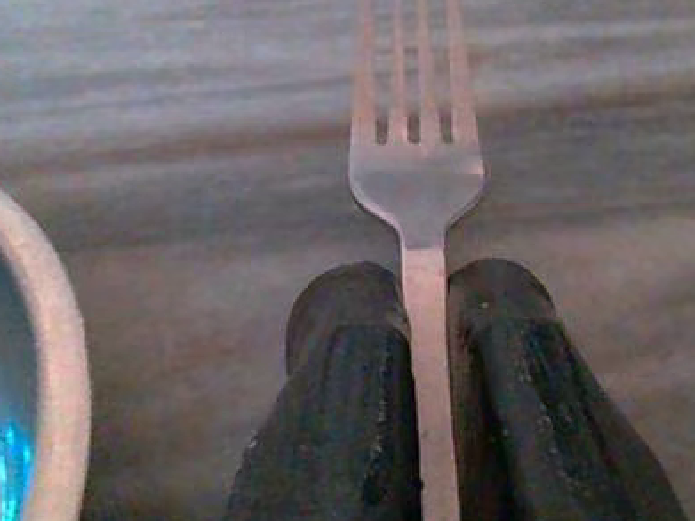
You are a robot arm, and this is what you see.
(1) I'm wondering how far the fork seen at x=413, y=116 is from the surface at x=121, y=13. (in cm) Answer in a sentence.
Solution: Taking depth into account, the surface at x=121, y=13 and the fork seen at x=413, y=116 are 9.5 centimetres apart.
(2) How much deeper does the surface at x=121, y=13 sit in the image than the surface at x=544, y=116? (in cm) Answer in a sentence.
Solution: The depth gap between the surface at x=544, y=116 and the farther surface at x=121, y=13 is 4.4 centimetres.
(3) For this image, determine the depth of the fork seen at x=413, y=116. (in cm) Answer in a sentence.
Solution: In this image, the depth of the fork seen at x=413, y=116 is roughly 15.9 centimetres.
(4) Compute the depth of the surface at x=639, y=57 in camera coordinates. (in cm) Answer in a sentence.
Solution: The surface at x=639, y=57 lies at roughly 17.1 centimetres from the camera.
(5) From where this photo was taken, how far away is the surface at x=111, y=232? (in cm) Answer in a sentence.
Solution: Along the camera's viewing axis, the surface at x=111, y=232 is 13.6 centimetres out.
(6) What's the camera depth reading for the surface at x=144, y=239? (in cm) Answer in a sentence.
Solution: From the viewpoint of this photo, the surface at x=144, y=239 is 13.3 centimetres away.
